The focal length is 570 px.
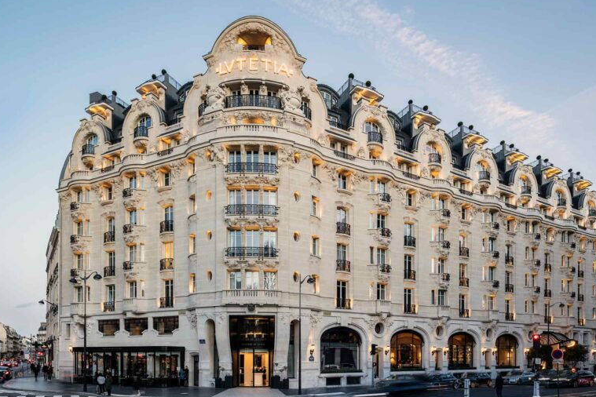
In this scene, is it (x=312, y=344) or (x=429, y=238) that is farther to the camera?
(x=429, y=238)

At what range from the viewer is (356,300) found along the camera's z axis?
48.0 meters

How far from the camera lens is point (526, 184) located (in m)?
68.1

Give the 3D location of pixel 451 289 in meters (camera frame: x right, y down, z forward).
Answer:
(15.17, 9.01, 55.93)

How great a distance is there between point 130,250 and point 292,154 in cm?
1723

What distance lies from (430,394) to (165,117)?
106 feet

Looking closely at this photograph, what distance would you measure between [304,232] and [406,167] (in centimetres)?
1591

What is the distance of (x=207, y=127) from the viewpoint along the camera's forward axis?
4403 centimetres

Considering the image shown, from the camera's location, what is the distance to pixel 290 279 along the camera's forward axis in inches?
1666

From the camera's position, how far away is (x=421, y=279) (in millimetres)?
53417

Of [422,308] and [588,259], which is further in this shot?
[588,259]

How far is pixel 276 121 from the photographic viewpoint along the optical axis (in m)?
43.5

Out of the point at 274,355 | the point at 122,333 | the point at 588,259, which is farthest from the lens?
the point at 588,259

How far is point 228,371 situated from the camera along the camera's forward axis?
40.9 metres

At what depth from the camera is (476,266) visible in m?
58.7

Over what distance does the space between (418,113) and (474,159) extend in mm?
8674

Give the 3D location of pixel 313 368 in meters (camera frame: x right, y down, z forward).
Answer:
(1.19, 12.84, 43.01)

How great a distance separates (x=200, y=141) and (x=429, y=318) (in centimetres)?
2694

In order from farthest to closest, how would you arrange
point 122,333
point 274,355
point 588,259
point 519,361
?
1. point 588,259
2. point 519,361
3. point 122,333
4. point 274,355

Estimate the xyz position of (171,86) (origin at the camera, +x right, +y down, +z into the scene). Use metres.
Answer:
(-12.39, -10.98, 55.73)

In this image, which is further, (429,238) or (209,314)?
(429,238)

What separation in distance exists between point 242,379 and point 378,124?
2551 centimetres

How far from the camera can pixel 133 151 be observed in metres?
51.4
